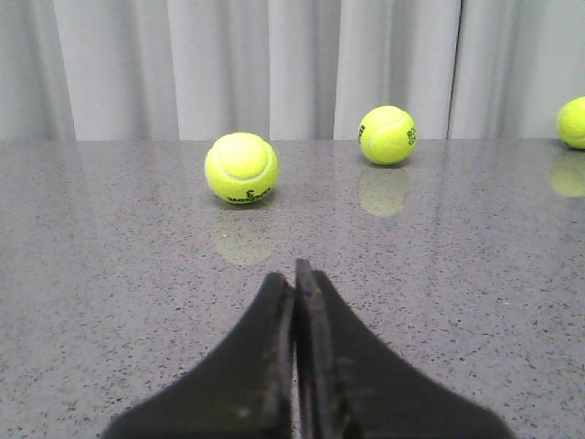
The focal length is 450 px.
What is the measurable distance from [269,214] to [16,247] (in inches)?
7.99

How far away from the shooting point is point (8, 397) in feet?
0.69

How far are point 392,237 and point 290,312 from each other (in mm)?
261

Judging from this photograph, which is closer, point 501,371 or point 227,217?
point 501,371

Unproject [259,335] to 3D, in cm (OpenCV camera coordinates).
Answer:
(-0.7, 2.6, 8.6)

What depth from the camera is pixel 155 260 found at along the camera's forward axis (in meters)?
0.33

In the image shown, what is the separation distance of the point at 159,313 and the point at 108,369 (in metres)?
0.05

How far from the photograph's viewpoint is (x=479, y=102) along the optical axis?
628 mm

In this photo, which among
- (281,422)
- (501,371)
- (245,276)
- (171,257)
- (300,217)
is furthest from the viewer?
(300,217)

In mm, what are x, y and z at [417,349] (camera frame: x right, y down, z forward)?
(64, 78, 233)

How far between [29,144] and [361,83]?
494mm

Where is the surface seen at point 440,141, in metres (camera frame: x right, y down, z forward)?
(0.205, -0.081, 0.628)

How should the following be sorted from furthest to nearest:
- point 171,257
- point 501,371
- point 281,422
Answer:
point 171,257
point 501,371
point 281,422

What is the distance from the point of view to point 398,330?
247 millimetres

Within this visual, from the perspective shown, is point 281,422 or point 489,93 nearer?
point 281,422

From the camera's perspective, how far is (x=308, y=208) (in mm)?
415

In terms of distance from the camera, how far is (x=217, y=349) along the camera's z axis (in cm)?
8.1

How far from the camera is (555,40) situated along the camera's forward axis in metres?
0.60

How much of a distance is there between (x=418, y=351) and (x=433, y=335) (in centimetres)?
1.7

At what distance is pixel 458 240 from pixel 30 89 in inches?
24.28

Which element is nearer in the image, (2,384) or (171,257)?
(2,384)

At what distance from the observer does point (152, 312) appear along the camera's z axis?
27.0 cm

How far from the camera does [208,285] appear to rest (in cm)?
29.6
